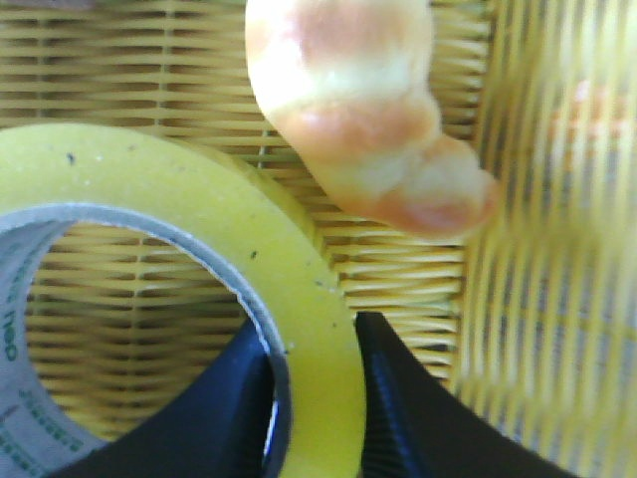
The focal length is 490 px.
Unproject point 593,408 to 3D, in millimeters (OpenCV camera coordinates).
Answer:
(72, 47, 128)

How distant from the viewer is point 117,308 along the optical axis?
165 millimetres

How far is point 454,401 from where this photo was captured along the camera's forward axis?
7.6 centimetres

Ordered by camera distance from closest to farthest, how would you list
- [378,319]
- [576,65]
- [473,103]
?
[378,319]
[576,65]
[473,103]

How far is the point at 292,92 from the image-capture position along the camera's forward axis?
0.123 m

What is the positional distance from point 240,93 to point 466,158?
0.241 feet

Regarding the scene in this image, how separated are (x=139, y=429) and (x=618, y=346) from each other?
11.4 cm

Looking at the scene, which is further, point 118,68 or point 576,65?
point 118,68

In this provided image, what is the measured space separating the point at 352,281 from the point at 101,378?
9.1 centimetres

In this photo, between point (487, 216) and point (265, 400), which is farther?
point (487, 216)

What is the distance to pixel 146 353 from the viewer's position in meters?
0.167

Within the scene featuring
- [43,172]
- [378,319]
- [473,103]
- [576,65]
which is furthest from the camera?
[473,103]

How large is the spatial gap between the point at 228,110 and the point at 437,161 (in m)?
0.069

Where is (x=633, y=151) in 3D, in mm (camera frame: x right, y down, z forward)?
(77, -18, 119)

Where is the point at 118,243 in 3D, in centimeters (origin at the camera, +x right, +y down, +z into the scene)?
(-6.5, 0.5, 16.3)

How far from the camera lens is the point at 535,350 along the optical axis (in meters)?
0.143

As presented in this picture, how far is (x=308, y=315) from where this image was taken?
0.087 m

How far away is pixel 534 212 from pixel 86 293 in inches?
5.69

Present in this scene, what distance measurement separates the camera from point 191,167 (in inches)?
3.22

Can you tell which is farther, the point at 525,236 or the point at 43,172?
the point at 525,236

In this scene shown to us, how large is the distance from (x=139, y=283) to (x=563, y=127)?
13.7 centimetres

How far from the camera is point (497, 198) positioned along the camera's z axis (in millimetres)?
142

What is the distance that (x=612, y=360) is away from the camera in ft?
0.407
